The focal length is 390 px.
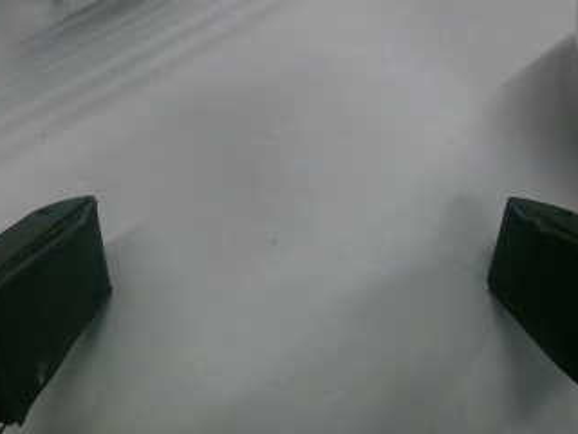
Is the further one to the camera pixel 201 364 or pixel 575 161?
pixel 575 161

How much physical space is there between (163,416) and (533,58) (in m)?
0.15

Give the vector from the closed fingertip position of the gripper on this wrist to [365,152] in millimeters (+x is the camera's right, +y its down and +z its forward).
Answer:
(17, -21, 3)

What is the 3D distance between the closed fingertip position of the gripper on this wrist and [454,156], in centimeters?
4.7

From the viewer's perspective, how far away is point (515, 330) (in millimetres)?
98

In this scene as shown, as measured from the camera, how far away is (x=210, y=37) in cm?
12.8

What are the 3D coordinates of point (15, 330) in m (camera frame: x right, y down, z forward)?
(-0.043, 0.018, 0.059)

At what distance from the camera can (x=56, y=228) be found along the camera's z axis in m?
0.07

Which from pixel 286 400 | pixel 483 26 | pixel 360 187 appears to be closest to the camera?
pixel 286 400

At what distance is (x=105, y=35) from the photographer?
0.415ft

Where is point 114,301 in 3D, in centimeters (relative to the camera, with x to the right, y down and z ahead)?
(-4.3, 2.1, 9.5)

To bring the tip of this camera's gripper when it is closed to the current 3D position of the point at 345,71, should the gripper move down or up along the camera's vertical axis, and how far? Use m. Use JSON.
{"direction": "up", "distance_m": 0.048}

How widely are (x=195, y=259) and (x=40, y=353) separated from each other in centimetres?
4.2

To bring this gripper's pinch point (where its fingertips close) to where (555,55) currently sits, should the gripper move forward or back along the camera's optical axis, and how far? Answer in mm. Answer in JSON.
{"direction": "forward", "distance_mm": 20}

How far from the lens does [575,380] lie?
70mm

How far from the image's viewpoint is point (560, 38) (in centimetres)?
13.5

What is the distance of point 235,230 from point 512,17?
0.398 feet

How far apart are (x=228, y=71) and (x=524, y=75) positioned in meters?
0.10

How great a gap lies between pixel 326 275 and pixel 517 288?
0.04 m

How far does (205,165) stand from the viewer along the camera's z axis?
0.11 m

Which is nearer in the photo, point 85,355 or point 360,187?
point 85,355

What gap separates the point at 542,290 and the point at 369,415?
0.04m

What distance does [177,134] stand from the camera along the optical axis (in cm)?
11.4

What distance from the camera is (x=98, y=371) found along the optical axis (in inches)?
3.52

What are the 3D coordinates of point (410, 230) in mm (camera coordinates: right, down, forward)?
(33, 4, 107)

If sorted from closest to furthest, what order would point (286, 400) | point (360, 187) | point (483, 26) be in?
point (286, 400), point (360, 187), point (483, 26)

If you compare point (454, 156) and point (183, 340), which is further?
point (454, 156)
